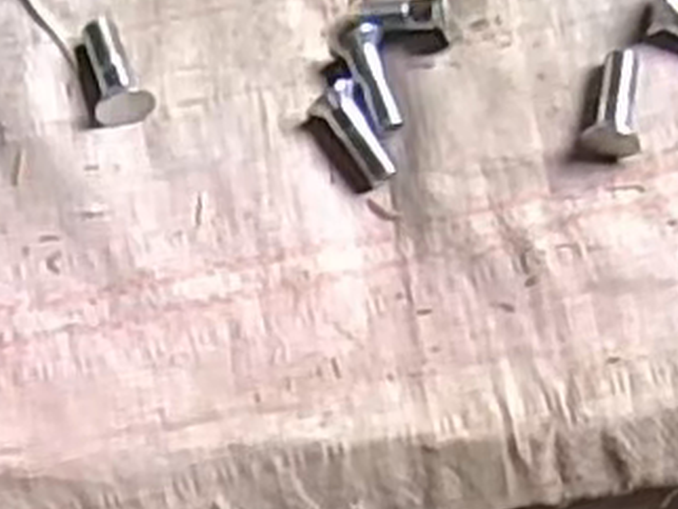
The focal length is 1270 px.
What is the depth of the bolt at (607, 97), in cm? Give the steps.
Edge pixels: (610, 51), (612, 163)
Actual size ≈ 3.8 cm
Apparent size = √((612 - 610)² + (163 - 51)²) = 112 px
Distance from the camera = focal length × actual size / apparent size = 1270 × 3.8 / 112 = 43.1 cm
